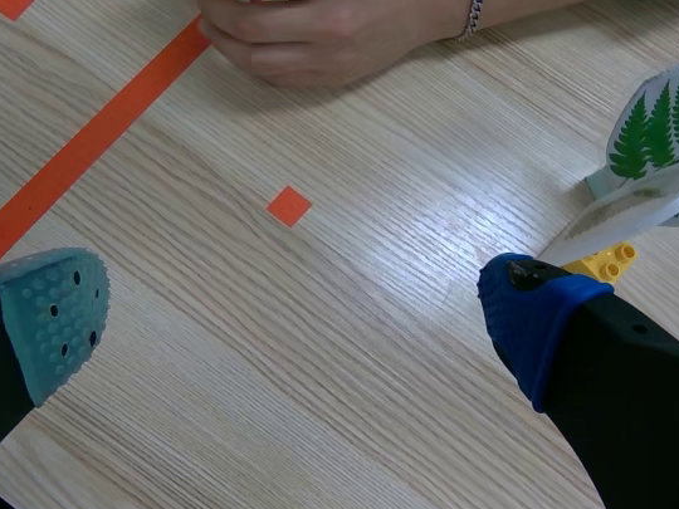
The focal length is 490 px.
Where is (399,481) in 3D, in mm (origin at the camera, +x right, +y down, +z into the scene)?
(32, 123, 263)

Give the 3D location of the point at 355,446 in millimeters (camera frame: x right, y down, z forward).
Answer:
(8, 104, 265)

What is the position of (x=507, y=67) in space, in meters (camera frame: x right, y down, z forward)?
(0.115, -0.129, 0.337)

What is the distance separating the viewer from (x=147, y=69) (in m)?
0.30

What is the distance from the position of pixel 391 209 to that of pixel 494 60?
13.4 cm

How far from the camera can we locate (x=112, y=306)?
10.57 inches

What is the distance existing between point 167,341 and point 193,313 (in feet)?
0.07

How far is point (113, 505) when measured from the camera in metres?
0.24

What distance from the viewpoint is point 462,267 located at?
297mm

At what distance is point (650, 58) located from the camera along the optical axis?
0.35 meters

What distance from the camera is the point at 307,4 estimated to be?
0.831 ft

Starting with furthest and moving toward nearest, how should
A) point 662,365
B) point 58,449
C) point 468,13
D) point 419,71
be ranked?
point 419,71 → point 468,13 → point 58,449 → point 662,365

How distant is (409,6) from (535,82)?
116 millimetres

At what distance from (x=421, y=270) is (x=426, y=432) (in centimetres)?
9.2

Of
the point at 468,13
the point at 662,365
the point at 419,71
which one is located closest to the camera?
the point at 662,365

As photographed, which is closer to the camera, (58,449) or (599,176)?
(58,449)

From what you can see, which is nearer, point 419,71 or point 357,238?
point 357,238

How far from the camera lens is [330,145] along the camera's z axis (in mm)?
307

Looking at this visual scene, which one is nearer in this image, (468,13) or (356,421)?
(356,421)

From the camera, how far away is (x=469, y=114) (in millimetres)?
324

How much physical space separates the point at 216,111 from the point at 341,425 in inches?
7.90

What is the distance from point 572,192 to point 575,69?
0.09 metres

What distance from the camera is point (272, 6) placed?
253 millimetres
